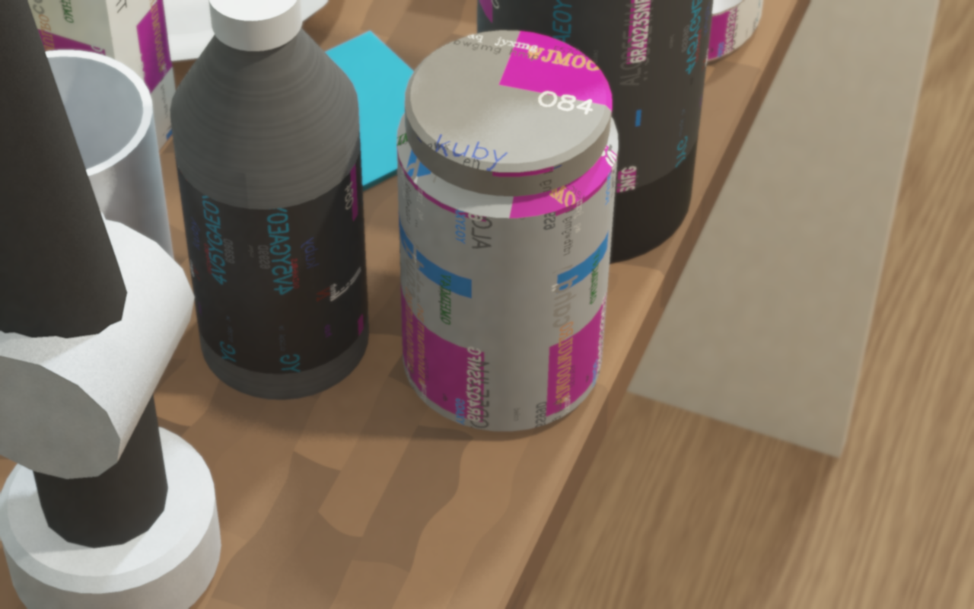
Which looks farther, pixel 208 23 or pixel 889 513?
pixel 889 513

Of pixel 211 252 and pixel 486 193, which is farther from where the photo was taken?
pixel 211 252

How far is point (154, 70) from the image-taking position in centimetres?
86.9

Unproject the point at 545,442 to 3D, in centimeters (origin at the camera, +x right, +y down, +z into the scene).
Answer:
(2.1, 5.1, 79.6)

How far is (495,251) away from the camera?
28.41 inches

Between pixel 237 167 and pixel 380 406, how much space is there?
12.7cm

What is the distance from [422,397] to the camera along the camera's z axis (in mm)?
800

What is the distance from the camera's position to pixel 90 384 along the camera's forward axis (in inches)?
25.26

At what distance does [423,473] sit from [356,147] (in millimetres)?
124

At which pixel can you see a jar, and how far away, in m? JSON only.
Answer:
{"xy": [505, 228], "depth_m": 0.713}

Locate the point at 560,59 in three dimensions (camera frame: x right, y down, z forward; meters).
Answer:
(0.025, -0.082, 0.732)

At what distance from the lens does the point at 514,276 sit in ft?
2.40

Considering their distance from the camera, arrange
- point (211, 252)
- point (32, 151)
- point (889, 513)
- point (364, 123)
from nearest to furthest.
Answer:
point (32, 151) < point (211, 252) < point (364, 123) < point (889, 513)

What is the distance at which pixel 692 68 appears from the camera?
80.3cm

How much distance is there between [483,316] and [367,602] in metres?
0.11

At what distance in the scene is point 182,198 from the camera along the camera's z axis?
0.76 metres

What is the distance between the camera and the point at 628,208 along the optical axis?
83.6 cm

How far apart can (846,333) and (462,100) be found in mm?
1060
